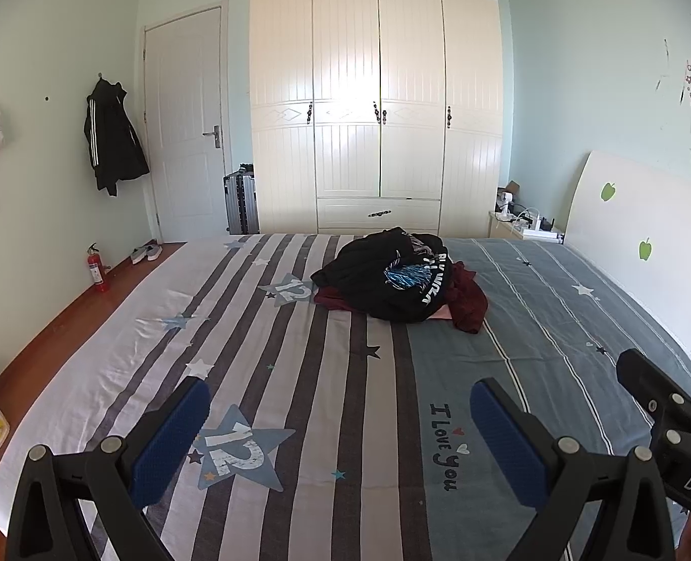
**Question:** what's the gap in depth from the surface at x=516, y=502 to the surface at x=593, y=258
**Answer:** 2.6 feet

**Question:** Checking: how far is the surface at x=568, y=231 from my camera right now?
**Answer:** 4.4 feet

**Question:** What's the distance between the surface at x=330, y=45 and the surface at x=136, y=360?
**Answer:** 6.0 feet

**Question:** How far does the surface at x=330, y=45 lie from the point of view of this shot?
**Answer:** 4.7 feet

**Question:** Where along the depth axis is the surface at x=476, y=233, counting from the camera?
**Answer:** 6.4 feet

**Question:** Is the surface at x=136, y=360 nearer to the point the photo was taken from than the surface at x=169, y=165?
**Answer:** yep

**Question:** Let me check the distance from the surface at x=169, y=165 to the surface at x=568, y=231.
**Answer:** 10.0 feet

